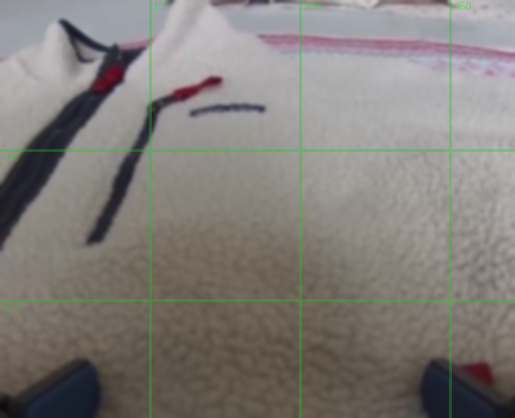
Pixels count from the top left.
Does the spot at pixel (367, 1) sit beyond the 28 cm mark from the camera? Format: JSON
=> {"estimate": true}
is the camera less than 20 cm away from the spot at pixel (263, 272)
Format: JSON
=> {"estimate": true}
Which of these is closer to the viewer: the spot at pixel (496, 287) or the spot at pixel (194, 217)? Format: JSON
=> {"estimate": "spot at pixel (496, 287)"}
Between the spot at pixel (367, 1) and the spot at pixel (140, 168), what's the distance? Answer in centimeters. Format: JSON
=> {"estimate_cm": 58.1}
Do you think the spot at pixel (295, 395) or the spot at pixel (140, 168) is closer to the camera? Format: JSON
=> {"estimate": "spot at pixel (295, 395)"}
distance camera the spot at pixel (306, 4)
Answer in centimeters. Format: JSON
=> {"estimate_cm": 70.7}
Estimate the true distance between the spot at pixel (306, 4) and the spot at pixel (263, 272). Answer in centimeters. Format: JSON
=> {"estimate_cm": 62.9}
